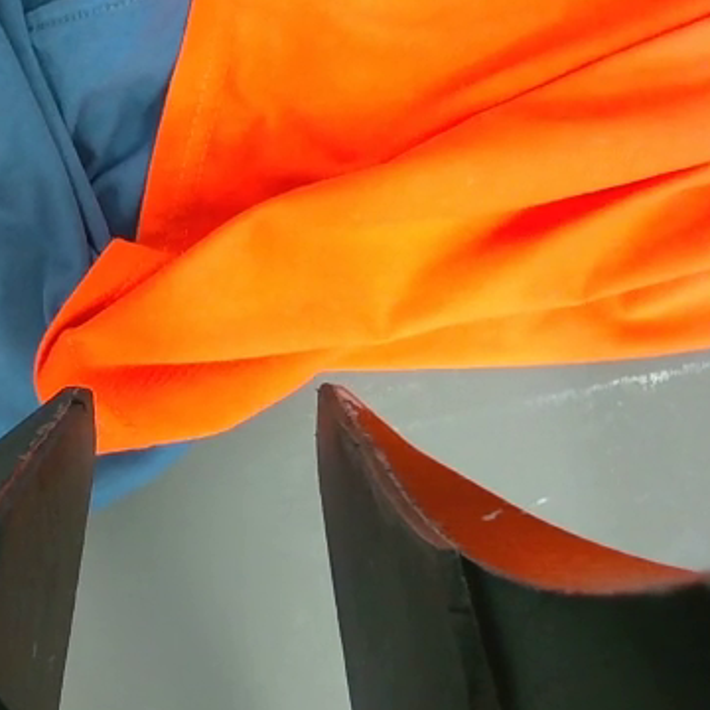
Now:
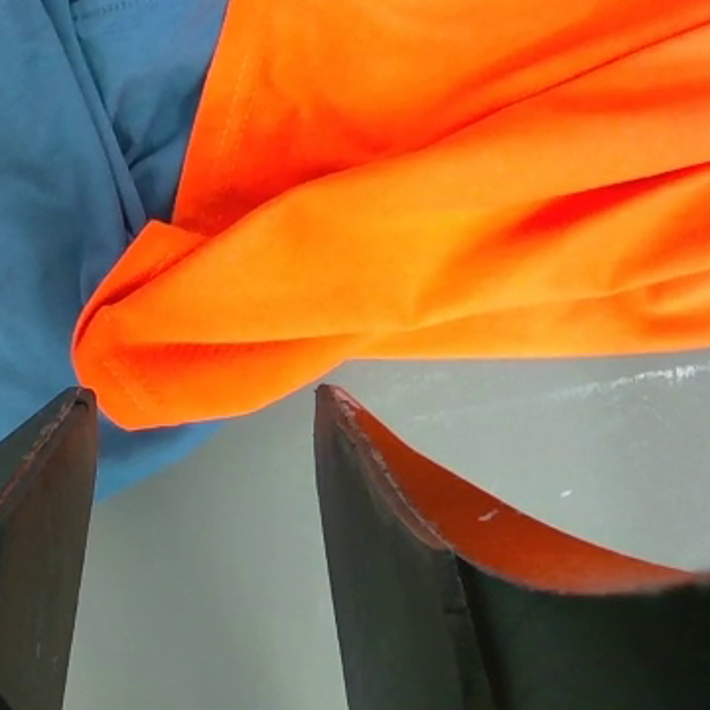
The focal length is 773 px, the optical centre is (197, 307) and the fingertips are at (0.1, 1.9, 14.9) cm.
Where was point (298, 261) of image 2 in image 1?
[267, 277]
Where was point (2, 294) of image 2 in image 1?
out of view
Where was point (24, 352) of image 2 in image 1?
out of view
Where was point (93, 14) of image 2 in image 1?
[49, 24]
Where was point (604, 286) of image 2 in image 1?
[577, 295]
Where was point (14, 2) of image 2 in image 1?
out of view
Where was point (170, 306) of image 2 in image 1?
[136, 327]
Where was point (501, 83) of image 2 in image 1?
[472, 90]
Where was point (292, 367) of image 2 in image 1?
[263, 385]
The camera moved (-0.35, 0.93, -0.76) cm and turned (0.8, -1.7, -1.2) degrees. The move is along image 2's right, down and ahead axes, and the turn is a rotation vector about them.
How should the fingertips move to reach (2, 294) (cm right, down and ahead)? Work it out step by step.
Same point in image 1: out of view, so can't triangulate
Depth by eye ≈ 27.0 cm
Right of the camera = (x - centre x) · depth / focal length = (2 - 197) · 27.0 / 773 = -6.8 cm
Down from the camera = (y - centre y) · depth / focal length = (294 - 307) · 27.0 / 773 = -0.5 cm
Offset = (right, down, depth) - fingertips = (-6.8, -0.5, 27.0) - (0.1, 1.9, 14.9) = (-6.9, -2.4, 12.1) cm
Between the fingers? no
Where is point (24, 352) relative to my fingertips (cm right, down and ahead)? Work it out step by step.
Same point in image 1: out of view, so can't triangulate
Depth by eye ≈ 27.2 cm
Right of the camera = (x - centre x) · depth / focal length = (24 - 197) · 27.2 / 773 = -6.1 cm
Down from the camera = (y - centre y) · depth / focal length = (352 - 307) · 27.2 / 773 = 1.6 cm
Offset = (right, down, depth) - fingertips = (-6.1, 1.6, 27.2) - (0.1, 1.9, 14.9) = (-6.2, -0.3, 12.3) cm
Between the fingers? no
